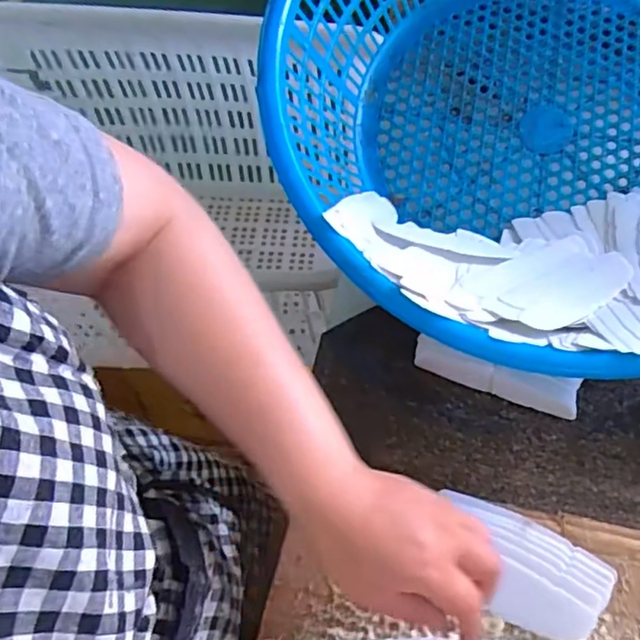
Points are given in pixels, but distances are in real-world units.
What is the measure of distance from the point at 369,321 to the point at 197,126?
714 millimetres

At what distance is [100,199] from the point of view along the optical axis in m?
0.303

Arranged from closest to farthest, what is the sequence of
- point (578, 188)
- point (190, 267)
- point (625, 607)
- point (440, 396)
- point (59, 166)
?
point (59, 166), point (190, 267), point (625, 607), point (440, 396), point (578, 188)

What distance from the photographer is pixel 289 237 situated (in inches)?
45.63

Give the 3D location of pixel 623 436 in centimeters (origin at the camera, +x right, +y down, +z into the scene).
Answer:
(25.5, 9.7, 45.9)

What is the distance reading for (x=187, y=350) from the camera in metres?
0.351

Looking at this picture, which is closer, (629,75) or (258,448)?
(258,448)

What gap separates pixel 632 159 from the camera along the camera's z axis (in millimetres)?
555

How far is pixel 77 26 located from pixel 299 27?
1.951ft

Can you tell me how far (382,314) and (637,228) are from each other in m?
0.255

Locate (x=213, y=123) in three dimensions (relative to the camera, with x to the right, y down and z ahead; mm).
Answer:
(-181, -360, 1089)

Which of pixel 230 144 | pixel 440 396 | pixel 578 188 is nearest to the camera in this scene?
pixel 440 396

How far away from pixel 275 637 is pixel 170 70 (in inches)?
35.06

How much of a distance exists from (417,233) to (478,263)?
6.6 centimetres

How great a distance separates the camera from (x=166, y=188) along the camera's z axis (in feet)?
1.169

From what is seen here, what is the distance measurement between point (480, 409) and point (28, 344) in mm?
349

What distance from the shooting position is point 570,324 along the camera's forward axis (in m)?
0.438

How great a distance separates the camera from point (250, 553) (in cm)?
53.2

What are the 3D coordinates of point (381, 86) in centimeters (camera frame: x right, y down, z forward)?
(7.0, -25.3, 61.6)

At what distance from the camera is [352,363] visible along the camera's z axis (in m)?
0.522

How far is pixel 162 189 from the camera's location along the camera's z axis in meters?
0.354

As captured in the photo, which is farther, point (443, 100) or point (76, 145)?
point (443, 100)

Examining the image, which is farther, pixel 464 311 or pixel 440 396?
pixel 440 396
